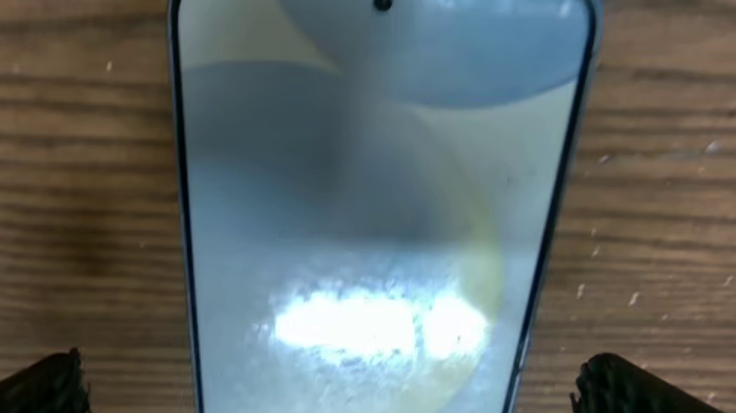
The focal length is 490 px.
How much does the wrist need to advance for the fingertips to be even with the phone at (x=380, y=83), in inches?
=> 1.1 inches.
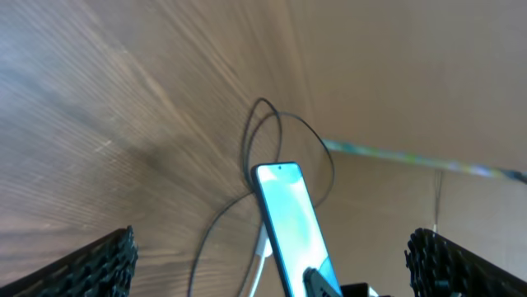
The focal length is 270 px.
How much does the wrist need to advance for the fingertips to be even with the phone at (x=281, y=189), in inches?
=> 5.4 inches.
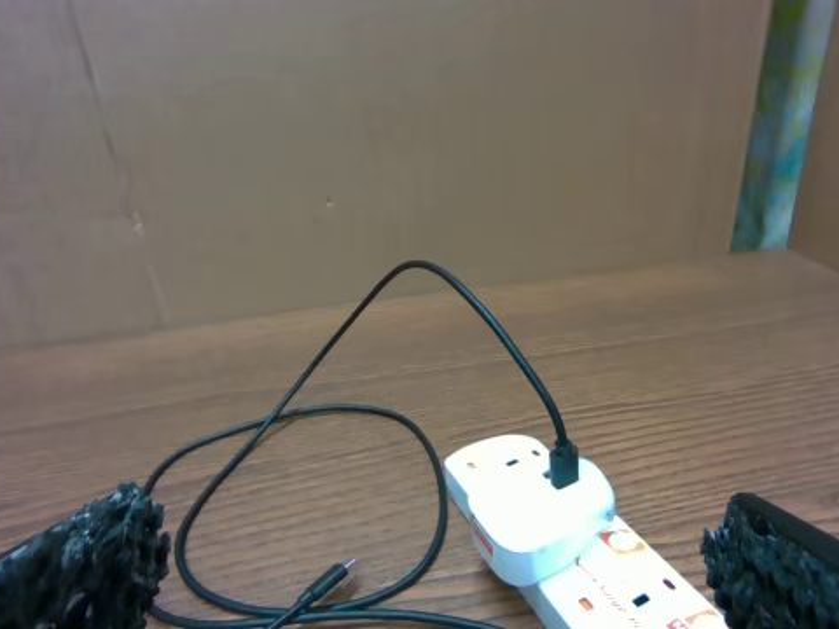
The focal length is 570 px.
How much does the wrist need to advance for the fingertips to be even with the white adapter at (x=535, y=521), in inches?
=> 4.9 inches.
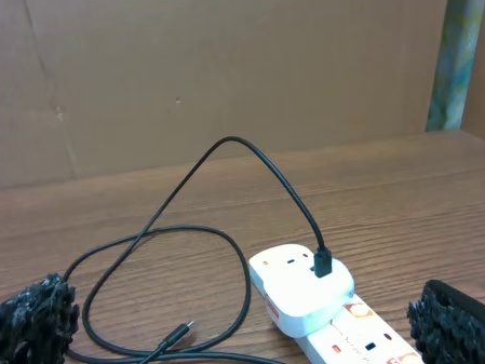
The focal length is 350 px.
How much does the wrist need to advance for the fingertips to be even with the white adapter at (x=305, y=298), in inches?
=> 4.8 inches.
